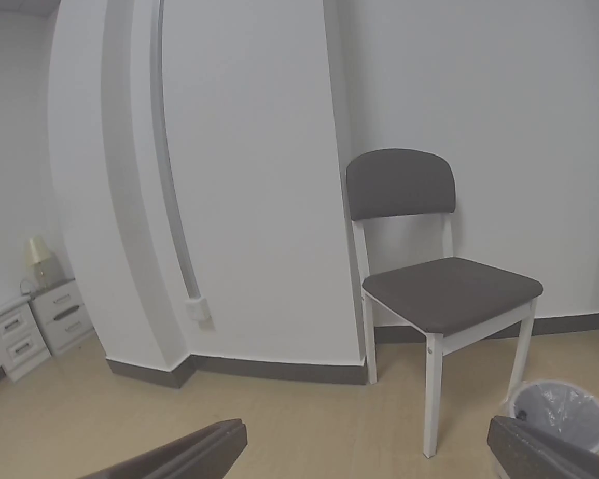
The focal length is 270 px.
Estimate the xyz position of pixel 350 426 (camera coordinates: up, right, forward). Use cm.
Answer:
(-57.7, 13.7, 69.3)

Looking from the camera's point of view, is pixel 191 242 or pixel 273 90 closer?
pixel 273 90

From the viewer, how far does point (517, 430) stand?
0.050m

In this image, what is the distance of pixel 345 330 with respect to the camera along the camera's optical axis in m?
0.855

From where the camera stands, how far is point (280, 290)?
91.2cm

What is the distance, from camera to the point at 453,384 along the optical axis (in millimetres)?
746

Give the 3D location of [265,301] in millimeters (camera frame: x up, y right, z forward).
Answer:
(-217, -125, 944)

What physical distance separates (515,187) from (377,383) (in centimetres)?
92.5

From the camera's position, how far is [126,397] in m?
1.034

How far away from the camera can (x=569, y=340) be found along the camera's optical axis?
0.730m

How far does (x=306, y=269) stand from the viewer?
2.821 ft

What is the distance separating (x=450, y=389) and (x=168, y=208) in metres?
1.214

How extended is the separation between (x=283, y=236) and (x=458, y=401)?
2.606 ft

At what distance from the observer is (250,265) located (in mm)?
932

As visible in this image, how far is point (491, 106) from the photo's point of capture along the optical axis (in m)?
0.791

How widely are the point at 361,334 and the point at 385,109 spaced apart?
82.8cm

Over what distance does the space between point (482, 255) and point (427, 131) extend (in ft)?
1.739

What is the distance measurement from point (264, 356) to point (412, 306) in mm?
701

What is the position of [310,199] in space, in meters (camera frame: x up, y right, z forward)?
(0.118, 0.030, 0.810)

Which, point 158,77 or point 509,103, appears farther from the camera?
point 158,77
